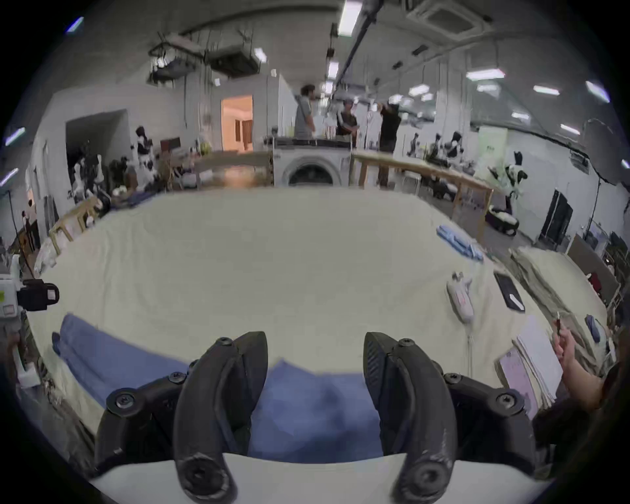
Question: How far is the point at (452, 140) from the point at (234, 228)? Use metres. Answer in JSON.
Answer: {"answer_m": 4.503}

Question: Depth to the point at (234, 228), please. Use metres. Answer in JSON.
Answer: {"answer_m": 0.526}

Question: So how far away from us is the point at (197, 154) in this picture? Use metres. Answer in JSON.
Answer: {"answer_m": 1.475}

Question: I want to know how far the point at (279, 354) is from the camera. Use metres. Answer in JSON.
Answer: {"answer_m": 0.232}

